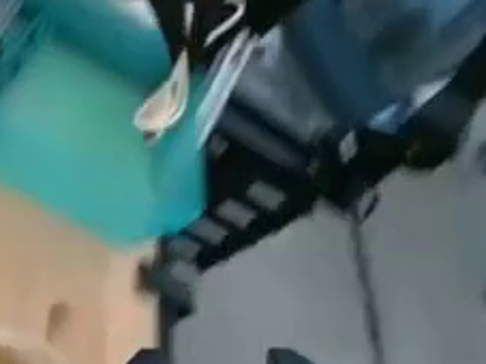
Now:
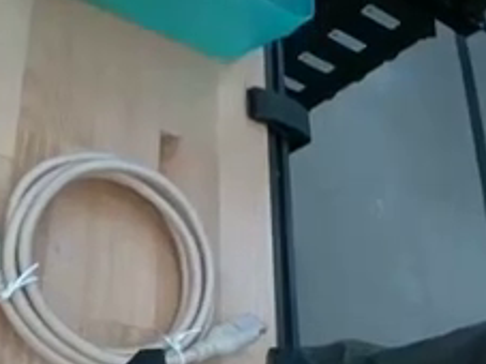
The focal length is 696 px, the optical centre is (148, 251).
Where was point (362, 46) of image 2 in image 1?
[252, 216]
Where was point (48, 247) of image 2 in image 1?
out of view
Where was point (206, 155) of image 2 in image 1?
[94, 327]
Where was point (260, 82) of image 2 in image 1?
[150, 257]
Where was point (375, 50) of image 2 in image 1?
[265, 219]
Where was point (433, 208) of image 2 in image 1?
[326, 362]
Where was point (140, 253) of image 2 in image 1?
out of view
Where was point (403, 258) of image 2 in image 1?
out of view
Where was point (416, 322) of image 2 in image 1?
out of view
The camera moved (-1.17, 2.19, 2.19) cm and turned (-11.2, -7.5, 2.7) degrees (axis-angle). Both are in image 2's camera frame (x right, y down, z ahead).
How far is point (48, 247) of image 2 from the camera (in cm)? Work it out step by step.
Same point in image 1: out of view, so can't triangulate
Depth by eye: about 37.3 cm
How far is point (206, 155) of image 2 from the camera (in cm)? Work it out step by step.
Same point in image 1: (94, 327)
Lens distortion: small
Without the rotation = (94, 327) rotated by (11.2, 7.5, -2.7) degrees = (186, 191)
Disparity in y = 191 - 155 = 36 px
Pixels from centre = 191 - 251 = -60 px
Depth = (focal length * move down - pixels from centre * move ahead) / disparity = (696 * 2.19 - (-60) * 2.19) / 36 = (1524.24 - (-131.4)) / 36 = 1655.64 / 36 = 46.0 cm
